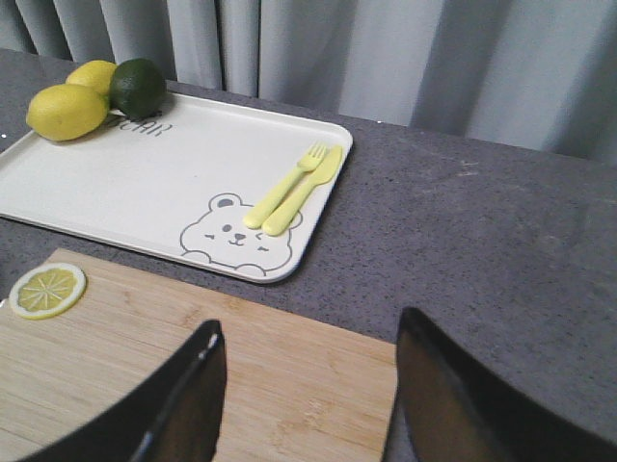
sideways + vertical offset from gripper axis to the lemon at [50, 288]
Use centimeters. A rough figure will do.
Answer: 22 centimeters to the left and 12 centimeters down
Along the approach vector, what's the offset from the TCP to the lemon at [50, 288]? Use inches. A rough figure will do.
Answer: roughly 10 inches
